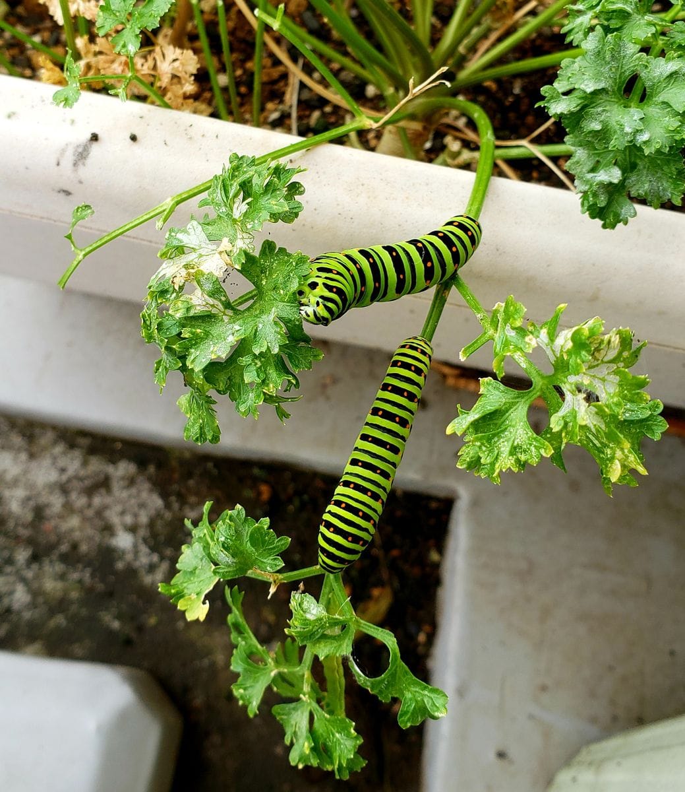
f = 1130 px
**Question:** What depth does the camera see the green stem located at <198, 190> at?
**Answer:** 20.6 centimetres

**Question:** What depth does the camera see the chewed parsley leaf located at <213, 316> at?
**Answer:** 18.9 centimetres

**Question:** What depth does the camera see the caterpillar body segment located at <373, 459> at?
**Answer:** 19.4 centimetres

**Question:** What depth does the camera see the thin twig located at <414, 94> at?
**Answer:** 21.6 centimetres

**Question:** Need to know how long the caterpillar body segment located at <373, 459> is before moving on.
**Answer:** 4.3 centimetres

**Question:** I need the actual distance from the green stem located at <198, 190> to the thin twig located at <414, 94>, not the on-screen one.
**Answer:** 4.6 centimetres

